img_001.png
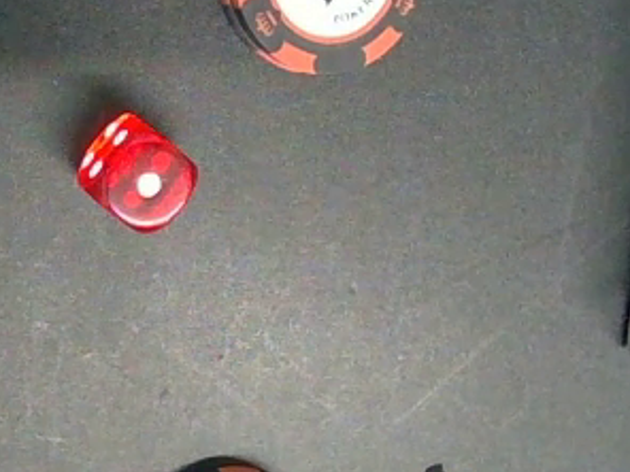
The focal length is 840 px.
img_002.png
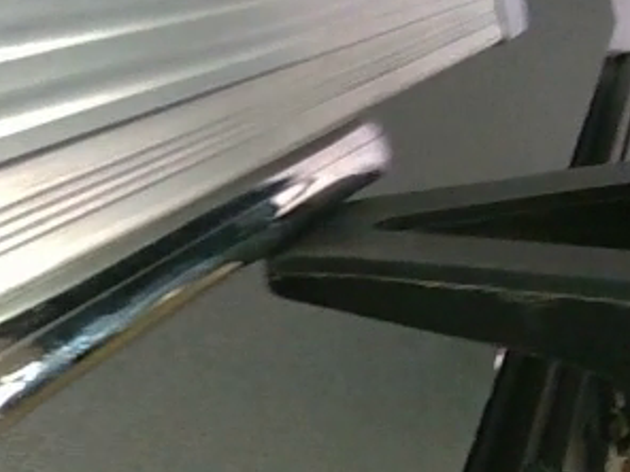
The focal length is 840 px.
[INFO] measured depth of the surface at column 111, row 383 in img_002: 145 mm.
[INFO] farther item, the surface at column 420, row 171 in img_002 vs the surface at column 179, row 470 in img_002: The surface at column 420, row 171 in img_002.
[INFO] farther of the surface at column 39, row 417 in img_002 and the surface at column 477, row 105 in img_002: The surface at column 477, row 105 in img_002.
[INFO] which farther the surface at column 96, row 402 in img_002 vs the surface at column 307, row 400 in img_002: The surface at column 307, row 400 in img_002.
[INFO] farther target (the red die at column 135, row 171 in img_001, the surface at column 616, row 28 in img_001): The surface at column 616, row 28 in img_001.
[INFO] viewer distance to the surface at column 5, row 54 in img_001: 138 mm.
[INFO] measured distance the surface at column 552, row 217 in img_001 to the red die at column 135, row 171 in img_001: 107 mm.
